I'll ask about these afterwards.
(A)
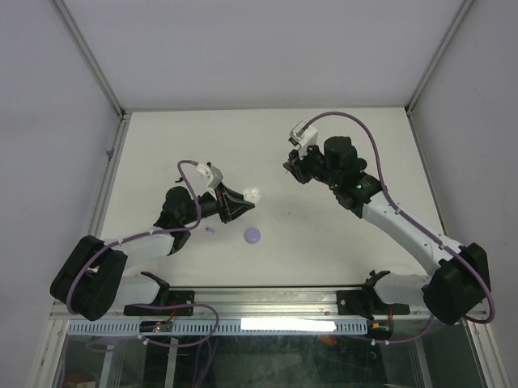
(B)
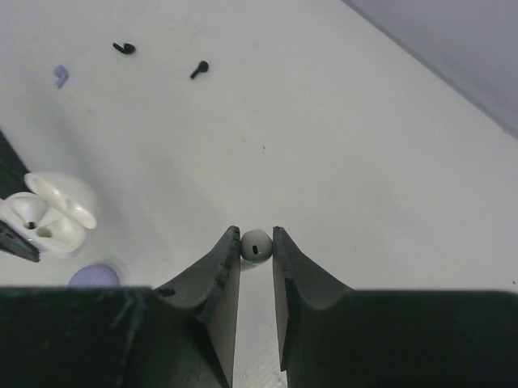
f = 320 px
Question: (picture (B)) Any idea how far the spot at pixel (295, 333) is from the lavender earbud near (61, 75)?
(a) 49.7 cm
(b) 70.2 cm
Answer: (a)

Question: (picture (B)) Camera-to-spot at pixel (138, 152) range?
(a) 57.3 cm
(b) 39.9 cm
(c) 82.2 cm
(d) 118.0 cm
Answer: (b)

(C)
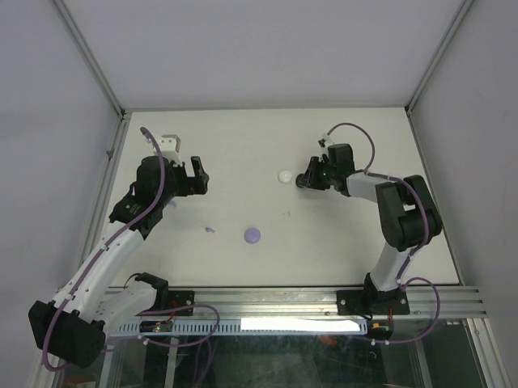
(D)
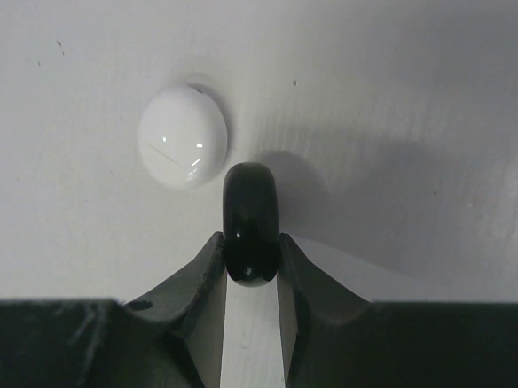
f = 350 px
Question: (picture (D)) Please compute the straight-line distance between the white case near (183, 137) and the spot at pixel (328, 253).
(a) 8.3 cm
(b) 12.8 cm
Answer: (a)

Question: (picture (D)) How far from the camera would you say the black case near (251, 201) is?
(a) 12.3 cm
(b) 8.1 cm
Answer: (a)

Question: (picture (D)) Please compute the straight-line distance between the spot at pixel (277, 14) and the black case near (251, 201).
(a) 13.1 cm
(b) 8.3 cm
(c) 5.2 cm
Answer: (b)

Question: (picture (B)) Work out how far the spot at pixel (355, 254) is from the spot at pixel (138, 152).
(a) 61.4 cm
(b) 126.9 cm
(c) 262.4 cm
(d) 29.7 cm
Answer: (d)

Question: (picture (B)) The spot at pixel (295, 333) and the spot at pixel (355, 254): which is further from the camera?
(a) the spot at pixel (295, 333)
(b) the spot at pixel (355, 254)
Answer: (b)

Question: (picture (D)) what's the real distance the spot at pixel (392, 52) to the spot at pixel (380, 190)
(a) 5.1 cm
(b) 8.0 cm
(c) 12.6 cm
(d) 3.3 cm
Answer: (a)

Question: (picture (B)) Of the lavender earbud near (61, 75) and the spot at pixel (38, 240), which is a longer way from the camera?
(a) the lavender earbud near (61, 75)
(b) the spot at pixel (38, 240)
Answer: (a)

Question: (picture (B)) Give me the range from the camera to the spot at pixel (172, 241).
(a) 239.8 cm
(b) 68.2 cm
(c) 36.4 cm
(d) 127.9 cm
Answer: (c)

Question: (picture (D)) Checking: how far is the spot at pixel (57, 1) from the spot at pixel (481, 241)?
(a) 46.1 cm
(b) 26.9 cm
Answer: (b)

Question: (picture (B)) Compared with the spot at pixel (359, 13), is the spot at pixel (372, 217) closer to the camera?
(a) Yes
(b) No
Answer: (a)

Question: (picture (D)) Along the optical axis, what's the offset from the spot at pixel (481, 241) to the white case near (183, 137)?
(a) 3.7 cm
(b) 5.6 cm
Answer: (a)

